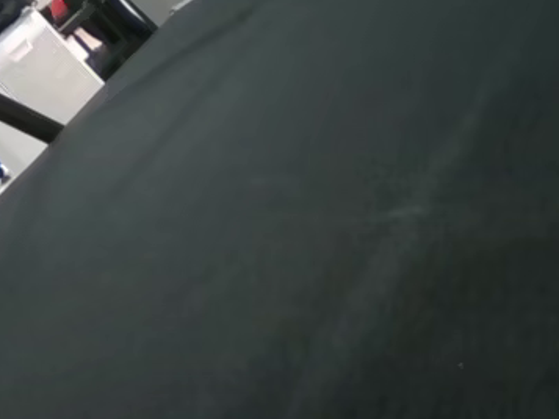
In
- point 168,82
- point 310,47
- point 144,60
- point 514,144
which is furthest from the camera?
point 144,60

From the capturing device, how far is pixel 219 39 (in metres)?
0.549

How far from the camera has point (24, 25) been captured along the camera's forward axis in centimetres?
273.9

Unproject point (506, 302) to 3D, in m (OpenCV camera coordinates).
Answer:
(0.039, 0.016, 0.166)

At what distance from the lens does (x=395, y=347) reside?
0.178 metres

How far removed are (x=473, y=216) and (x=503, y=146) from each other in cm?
2.3

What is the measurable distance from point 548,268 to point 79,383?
157mm

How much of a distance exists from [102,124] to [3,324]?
246mm

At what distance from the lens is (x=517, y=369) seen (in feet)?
0.492

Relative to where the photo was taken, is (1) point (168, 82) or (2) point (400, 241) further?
(1) point (168, 82)

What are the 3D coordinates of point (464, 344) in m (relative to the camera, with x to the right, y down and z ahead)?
(0.032, 0.023, 0.164)

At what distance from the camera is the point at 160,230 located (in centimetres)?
33.7

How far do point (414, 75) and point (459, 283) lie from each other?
0.117m

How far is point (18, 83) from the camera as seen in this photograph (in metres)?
2.702

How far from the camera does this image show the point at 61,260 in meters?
0.402

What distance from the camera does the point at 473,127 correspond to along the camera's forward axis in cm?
22.9

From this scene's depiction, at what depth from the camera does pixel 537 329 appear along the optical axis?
6.09 inches

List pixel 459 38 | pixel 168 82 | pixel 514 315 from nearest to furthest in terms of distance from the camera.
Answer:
pixel 514 315 < pixel 459 38 < pixel 168 82

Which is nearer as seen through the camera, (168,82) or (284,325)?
(284,325)

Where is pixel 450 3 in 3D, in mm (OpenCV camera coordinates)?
(55, -67, 313)

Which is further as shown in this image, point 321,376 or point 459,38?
point 459,38

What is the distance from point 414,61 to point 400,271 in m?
0.112
